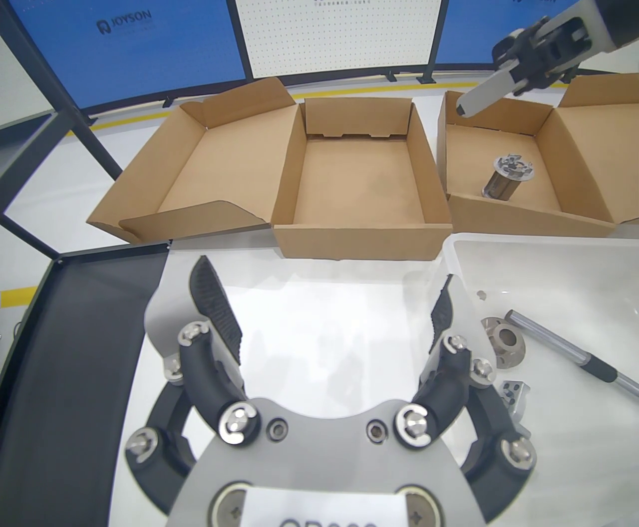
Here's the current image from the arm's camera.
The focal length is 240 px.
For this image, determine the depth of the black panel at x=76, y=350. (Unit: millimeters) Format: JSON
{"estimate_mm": 310}

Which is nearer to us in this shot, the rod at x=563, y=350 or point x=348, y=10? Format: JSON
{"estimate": "rod at x=563, y=350"}

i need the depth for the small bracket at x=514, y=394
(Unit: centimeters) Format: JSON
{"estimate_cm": 22.1}

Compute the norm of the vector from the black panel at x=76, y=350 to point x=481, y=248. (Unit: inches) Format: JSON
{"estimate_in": 21.3}

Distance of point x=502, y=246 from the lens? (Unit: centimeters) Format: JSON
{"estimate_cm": 26.6}

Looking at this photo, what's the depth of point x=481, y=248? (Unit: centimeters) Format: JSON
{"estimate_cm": 26.6}

